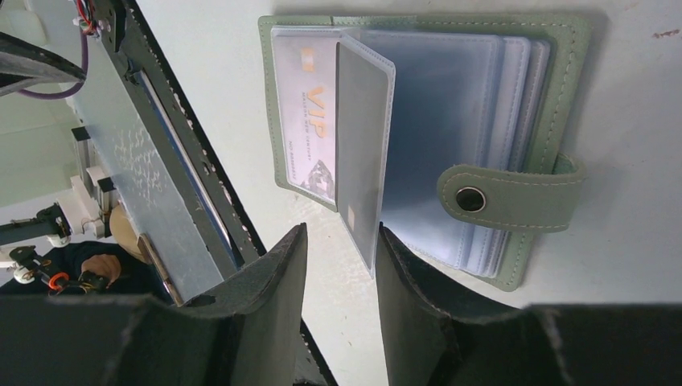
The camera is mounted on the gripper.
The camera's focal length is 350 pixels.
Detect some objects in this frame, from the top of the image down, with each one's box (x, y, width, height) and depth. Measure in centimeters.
green card holder: [259, 14, 332, 277], 10.5 cm
white VIP card: [273, 28, 68, 176], 17.3 cm

